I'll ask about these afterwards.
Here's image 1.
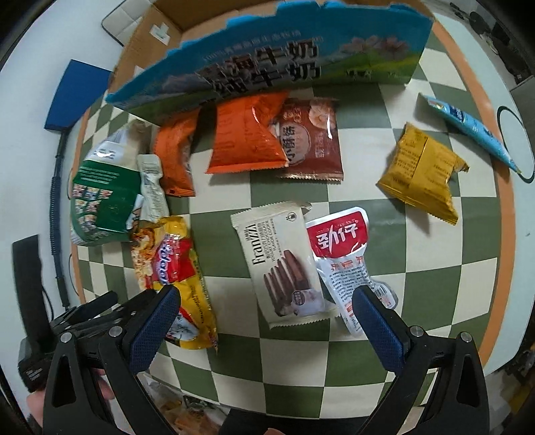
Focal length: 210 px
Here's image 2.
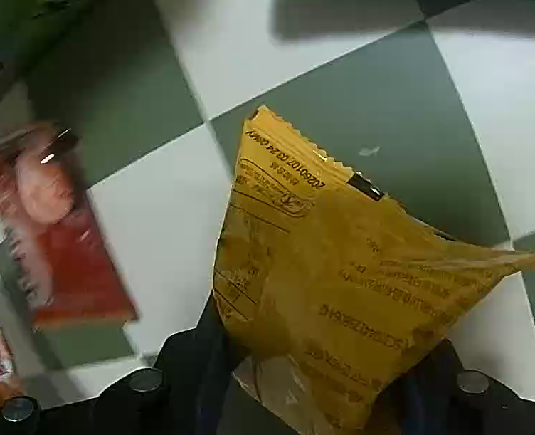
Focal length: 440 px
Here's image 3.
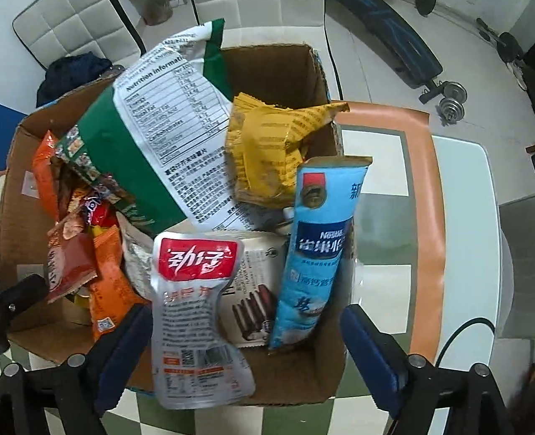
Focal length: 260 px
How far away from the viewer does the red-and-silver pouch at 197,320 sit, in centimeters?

14.1 centimetres

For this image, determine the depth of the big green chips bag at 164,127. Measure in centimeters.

14.9 centimetres

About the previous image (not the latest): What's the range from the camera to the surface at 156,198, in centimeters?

15.5 centimetres

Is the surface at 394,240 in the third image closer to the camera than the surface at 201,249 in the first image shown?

no

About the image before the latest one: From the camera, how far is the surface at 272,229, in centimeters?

10.0 centimetres

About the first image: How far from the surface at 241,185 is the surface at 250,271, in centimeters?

8.1 centimetres

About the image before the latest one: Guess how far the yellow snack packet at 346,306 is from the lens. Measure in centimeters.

8.3 centimetres

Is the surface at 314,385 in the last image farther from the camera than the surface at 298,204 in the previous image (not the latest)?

yes

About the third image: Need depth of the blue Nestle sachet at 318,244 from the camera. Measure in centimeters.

13.0 centimetres

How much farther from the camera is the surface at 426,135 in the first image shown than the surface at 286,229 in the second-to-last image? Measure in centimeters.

2.6 centimetres

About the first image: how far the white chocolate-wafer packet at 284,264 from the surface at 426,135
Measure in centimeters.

17.1 centimetres

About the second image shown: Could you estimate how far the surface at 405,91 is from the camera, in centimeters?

12.0 centimetres

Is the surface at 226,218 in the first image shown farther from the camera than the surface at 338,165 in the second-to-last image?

yes

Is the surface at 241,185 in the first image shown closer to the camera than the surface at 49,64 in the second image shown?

no

